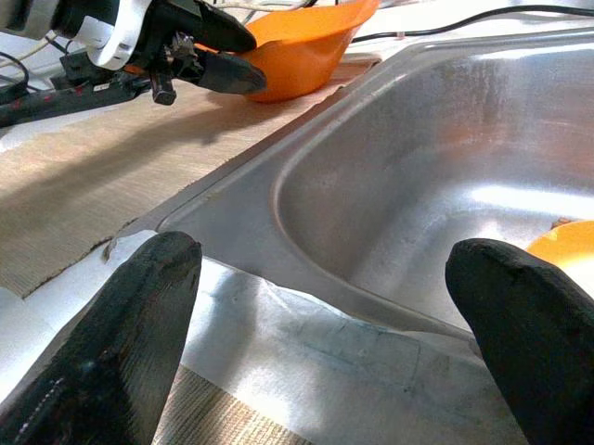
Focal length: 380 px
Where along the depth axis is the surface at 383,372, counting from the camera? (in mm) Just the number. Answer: 95
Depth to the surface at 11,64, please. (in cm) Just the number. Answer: 66
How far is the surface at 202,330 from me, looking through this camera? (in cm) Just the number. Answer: 12
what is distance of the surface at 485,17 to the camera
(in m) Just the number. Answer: 0.44
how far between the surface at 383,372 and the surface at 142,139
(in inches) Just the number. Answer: 12
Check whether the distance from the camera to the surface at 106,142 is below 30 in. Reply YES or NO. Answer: YES
